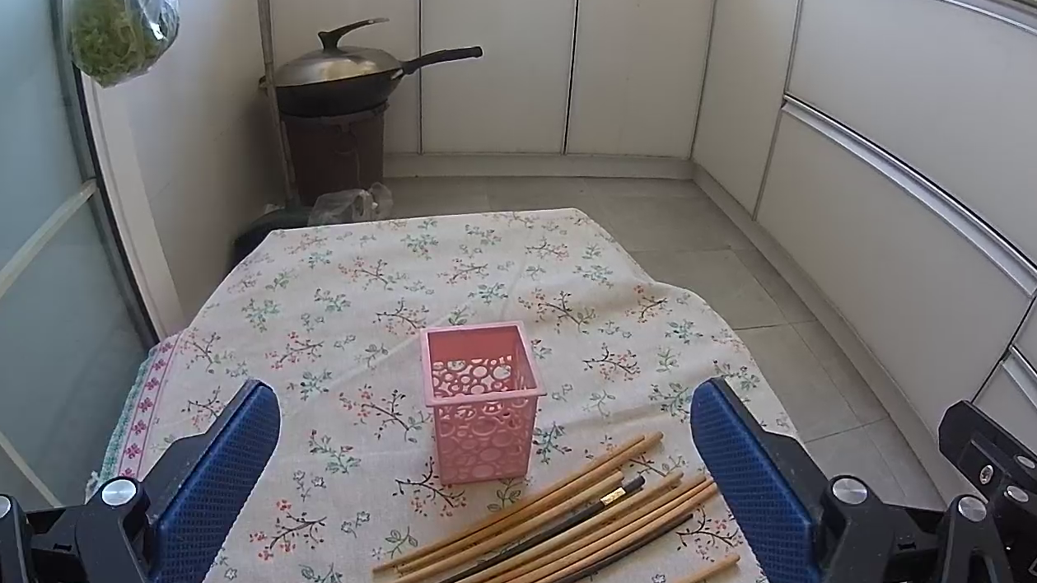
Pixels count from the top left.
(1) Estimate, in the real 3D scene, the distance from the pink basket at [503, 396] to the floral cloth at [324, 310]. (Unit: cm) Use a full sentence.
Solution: distance from the pink basket at [503, 396] to the floral cloth at [324, 310] is roughly 28.4 centimeters
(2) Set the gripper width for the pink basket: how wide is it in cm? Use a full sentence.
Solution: The width across the pink basket works out to 7.0 centimeters.
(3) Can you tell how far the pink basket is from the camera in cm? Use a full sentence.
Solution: Measured from the camera, the pink basket is 31.5 centimeters away.
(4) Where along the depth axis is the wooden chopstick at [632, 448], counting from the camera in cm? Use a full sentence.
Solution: The photo places the wooden chopstick at [632, 448] at a depth of 38.4 centimeters.
